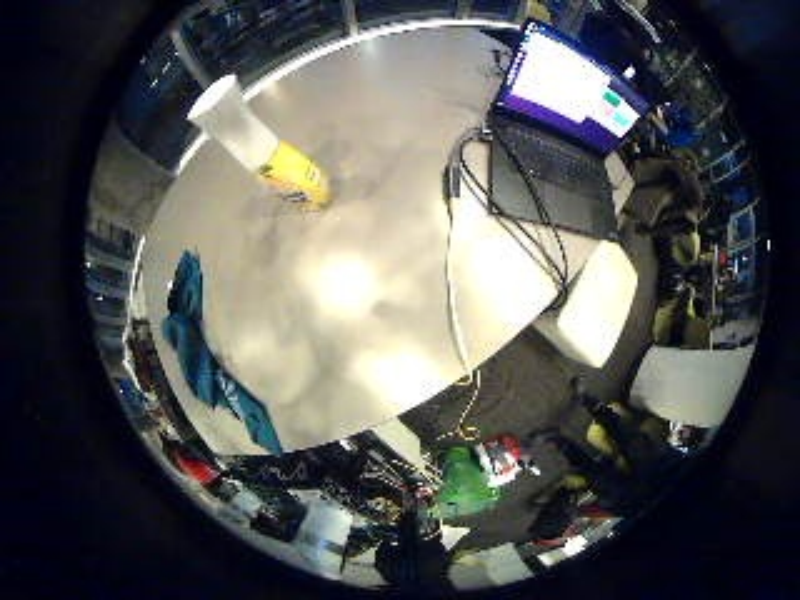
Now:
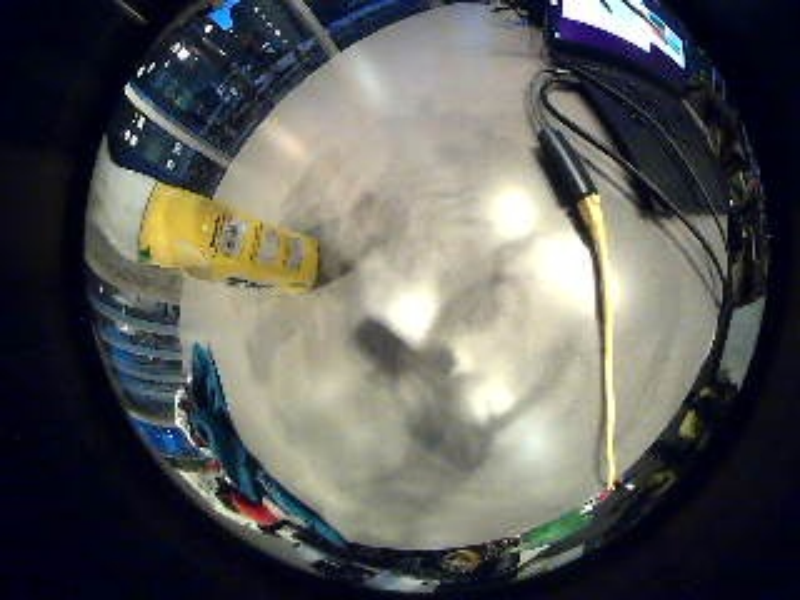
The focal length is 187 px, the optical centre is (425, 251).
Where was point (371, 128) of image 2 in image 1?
[370, 134]
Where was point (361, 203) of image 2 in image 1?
[357, 175]
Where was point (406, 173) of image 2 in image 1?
[382, 168]
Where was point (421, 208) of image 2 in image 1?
[385, 186]
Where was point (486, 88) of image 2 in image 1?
[438, 131]
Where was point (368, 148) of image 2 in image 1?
[366, 147]
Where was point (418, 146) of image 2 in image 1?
[392, 155]
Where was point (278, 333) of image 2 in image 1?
[290, 233]
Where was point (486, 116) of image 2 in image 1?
[429, 149]
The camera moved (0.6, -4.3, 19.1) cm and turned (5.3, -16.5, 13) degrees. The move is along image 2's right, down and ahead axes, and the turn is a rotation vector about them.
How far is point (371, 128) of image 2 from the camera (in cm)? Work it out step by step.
Same point in image 1: (370, 134)
Lens distortion: too large to triangulate
Estimated depth ≈ 18.5 cm
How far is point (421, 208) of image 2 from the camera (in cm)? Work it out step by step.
Same point in image 1: (385, 186)
Lens distortion: small
With the camera's turn undone = (385, 186) rotated by (-5.3, 16.5, -13) degrees = (428, 210)
Parallax in x = 428 − 421 = 7 px, too small to triangulate
Estimated depth ≈ 14.1 cm
